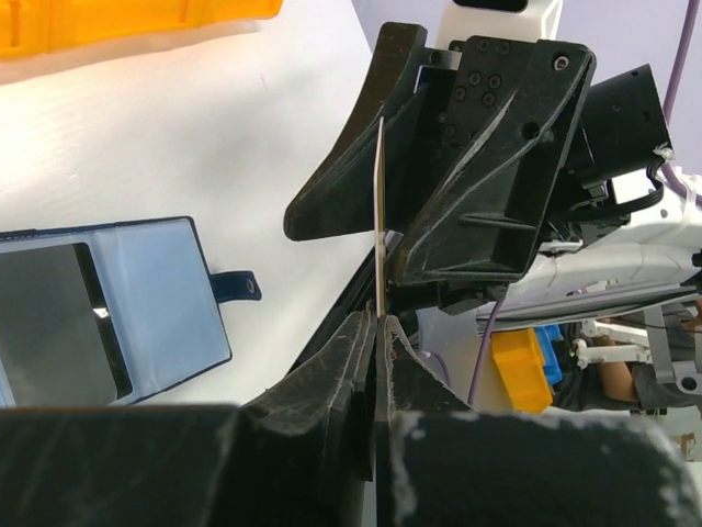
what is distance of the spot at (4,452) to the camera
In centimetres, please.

About 3.4 centimetres from the camera.

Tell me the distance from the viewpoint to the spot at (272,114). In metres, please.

Maybe 0.454 metres.

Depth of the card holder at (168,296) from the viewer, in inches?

About 11.9 inches.

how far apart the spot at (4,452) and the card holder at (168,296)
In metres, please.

Roughly 0.282 metres in a straight line.

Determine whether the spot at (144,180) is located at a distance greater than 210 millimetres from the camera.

Yes.

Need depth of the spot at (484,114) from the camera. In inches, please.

8.6 inches or so.

